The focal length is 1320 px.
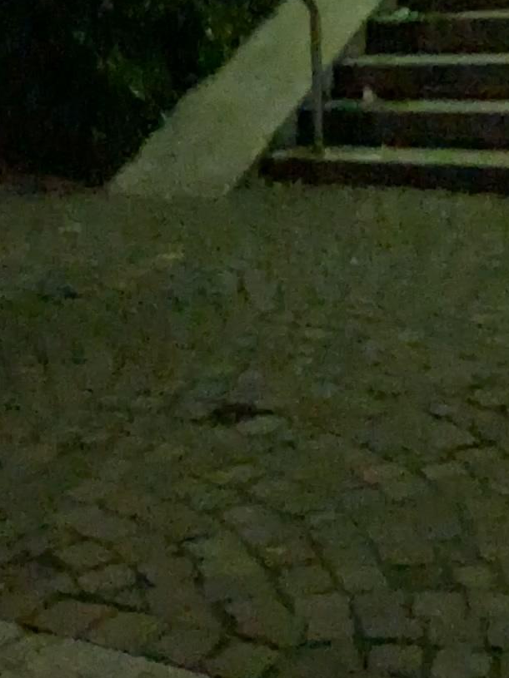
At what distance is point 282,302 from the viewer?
3.61 meters

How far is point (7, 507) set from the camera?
2392mm

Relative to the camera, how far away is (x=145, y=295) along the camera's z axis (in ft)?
12.4

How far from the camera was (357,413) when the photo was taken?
8.96 ft

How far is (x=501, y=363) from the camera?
2966 mm

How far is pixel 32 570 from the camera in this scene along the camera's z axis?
2.14 m

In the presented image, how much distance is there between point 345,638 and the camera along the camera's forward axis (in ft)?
6.05

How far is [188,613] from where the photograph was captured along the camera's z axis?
1.95 metres

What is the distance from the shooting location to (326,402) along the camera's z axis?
2.82 metres
